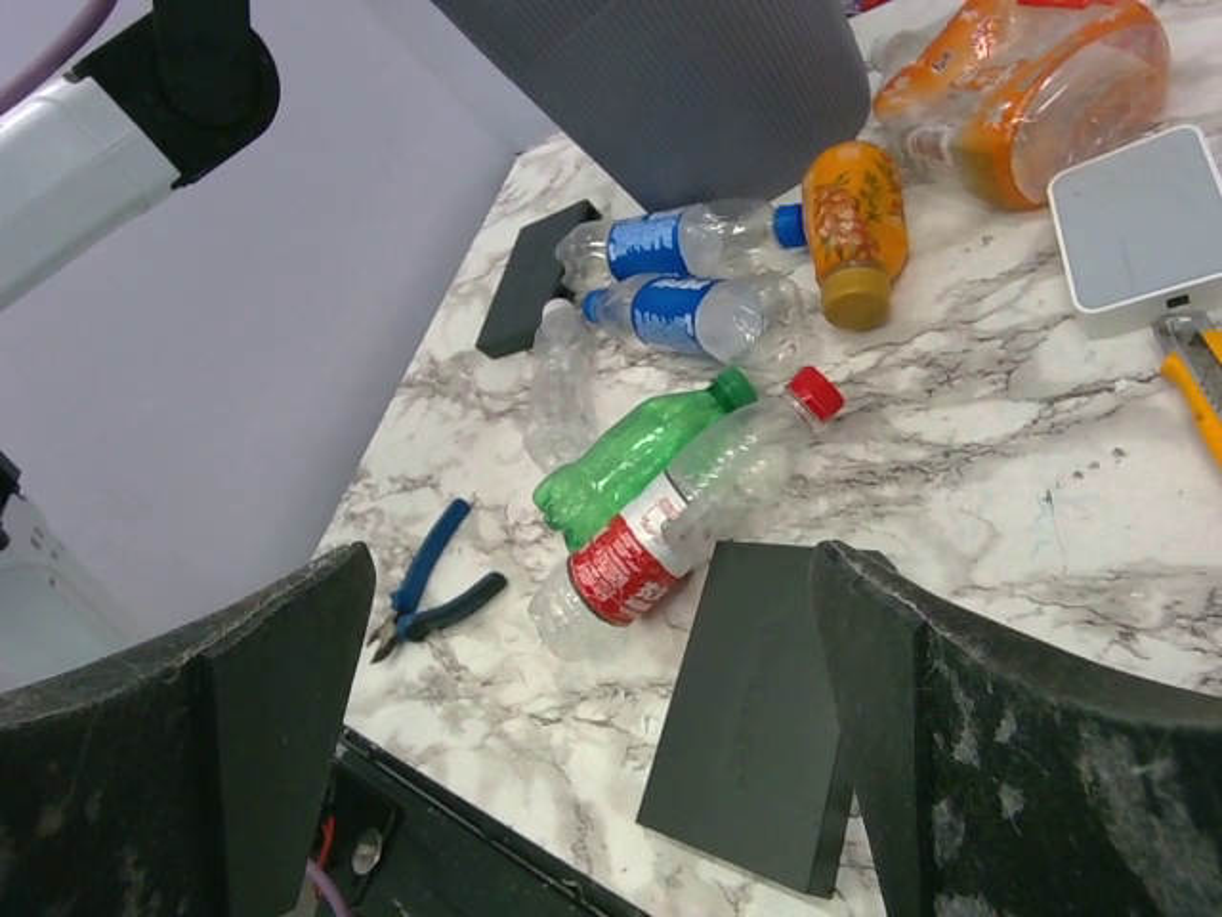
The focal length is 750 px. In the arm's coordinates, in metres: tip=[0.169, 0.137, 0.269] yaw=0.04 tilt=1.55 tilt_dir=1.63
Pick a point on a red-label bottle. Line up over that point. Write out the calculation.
Red-label bottle: pixel (669, 526)
Going straight down, the gripper lands at: (989, 814)
Gap right in the picture ≈ -0.109 m
Gap up in the picture ≈ 0.156 m
Picture right, in the arm's axes = (cos(yaw), sin(yaw)) = (cos(0.04), sin(0.04)) = (0.999, 0.040)
Picture up, in the arm's axes = (-sin(yaw), cos(yaw)) = (-0.040, 0.999)
Move = gap right × picture right + gap up × picture up = -0.109 × (0.999, 0.040) + 0.156 × (-0.040, 0.999) = (-0.115, 0.151) m
Goal = tip + move = (0.169, 0.137) + (-0.115, 0.151) = (0.054, 0.288) m
Distance to move = √((-0.115)² + 0.151²) = 0.190 m
Lined up before moving (within 0.02 m)? 0.190 ≥ 0.02, so no
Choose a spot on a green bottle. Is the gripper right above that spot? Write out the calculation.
Green bottle: pixel (631, 459)
Going straight down, the gripper lands at: (989, 814)
Gap right in the picture ≈ -0.139 m
Gap up in the picture ≈ 0.223 m
Picture right, in the arm's axes = (cos(yaw), sin(yaw)) = (cos(0.04), sin(0.04)) = (0.999, 0.040)
Picture up, in the arm's axes = (-sin(yaw), cos(yaw)) = (-0.040, 0.999)
Move = gap right × picture right + gap up × picture up = -0.139 × (0.999, 0.040) + 0.223 × (-0.040, 0.999) = (-0.148, 0.217) m
Goal = tip + move = (0.169, 0.137) + (-0.148, 0.217) = (0.021, 0.354) m
Distance to move = √((-0.148)² + 0.217²) = 0.263 m
Lined up (within 0.02 m)? 0.263 ≥ 0.02, so no
